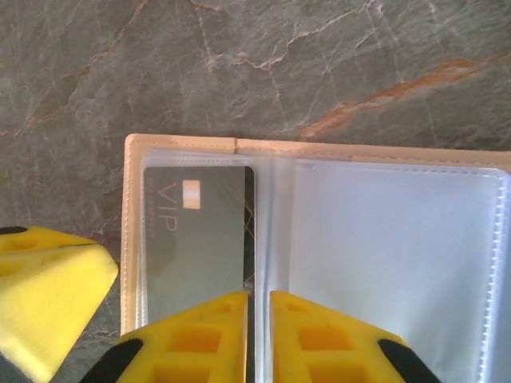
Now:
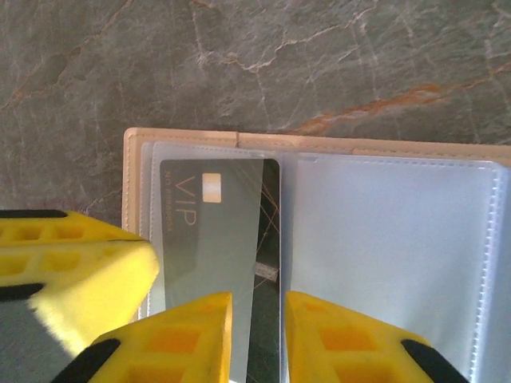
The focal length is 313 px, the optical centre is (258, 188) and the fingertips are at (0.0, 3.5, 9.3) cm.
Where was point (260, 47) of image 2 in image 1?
[271, 43]
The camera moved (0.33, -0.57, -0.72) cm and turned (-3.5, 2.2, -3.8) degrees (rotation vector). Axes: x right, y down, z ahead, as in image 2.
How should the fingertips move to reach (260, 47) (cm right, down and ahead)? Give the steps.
Match in image 1: (271, 43)
Lens distortion: small
Corrected for the turn = (271, 43) rotated by (3.5, -2.2, 3.8) degrees = (270, 20)
Shift in y = 20 - 47 = -27 px
Pixels from centre = 20 - 188 = -168 px
Depth = (focal length * move down - pixels from centre * move ahead) / shift = (313 * (-0.57) - (-168) * (-0.72)) / (-27) = (-178.41 - 120.96) / (-27) = -299.37 / (-27) = 11.1 cm
Right of the camera = (x - centre x) * depth / focal length = (260 - 258) * 11.1 / 313 = 0.1 cm
Down from the camera = (y - centre y) * depth / focal length = (47 - 188) * 11.1 / 313 = -5.0 cm
From the fingertips = (right, down, depth) - fingertips = (0.1, -5.0, 11.1) - (0.0, 3.5, 9.3) = (0.1, -8.5, 1.8) cm
Between the fingers? no
